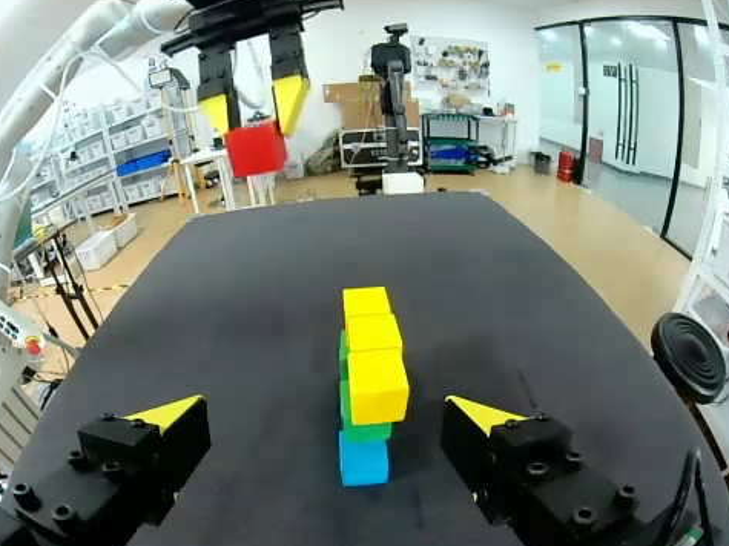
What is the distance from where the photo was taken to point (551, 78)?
3.55m

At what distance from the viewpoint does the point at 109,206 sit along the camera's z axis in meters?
3.58

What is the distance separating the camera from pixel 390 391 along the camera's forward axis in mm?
155

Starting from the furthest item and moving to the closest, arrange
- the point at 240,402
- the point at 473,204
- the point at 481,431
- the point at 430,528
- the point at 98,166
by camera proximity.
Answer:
the point at 98,166 > the point at 473,204 > the point at 240,402 > the point at 430,528 > the point at 481,431

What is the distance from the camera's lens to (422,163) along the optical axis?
3.83 m

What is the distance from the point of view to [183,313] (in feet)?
1.17

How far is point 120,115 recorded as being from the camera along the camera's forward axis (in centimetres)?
303.9

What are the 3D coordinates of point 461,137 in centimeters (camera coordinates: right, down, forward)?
(129.3, -178.6, 388.7)

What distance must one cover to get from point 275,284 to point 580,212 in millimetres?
3297

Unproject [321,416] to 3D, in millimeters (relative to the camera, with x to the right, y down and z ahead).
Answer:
(-33, 113, 237)

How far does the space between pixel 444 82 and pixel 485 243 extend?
426.9cm

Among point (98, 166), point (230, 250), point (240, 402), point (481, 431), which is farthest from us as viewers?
point (98, 166)

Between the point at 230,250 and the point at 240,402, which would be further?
the point at 230,250

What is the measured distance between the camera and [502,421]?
79 millimetres

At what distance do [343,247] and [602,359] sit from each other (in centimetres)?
38.2

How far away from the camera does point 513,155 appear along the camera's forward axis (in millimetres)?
4049

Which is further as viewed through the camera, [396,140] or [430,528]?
[396,140]

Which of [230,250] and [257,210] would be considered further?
[257,210]

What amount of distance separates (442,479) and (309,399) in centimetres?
12.6

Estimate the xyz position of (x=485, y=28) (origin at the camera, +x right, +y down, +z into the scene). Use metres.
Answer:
(1.773, -3.422, 3.345)

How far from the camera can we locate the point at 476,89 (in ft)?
12.63

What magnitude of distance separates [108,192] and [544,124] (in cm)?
652.6

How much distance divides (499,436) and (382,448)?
138 mm
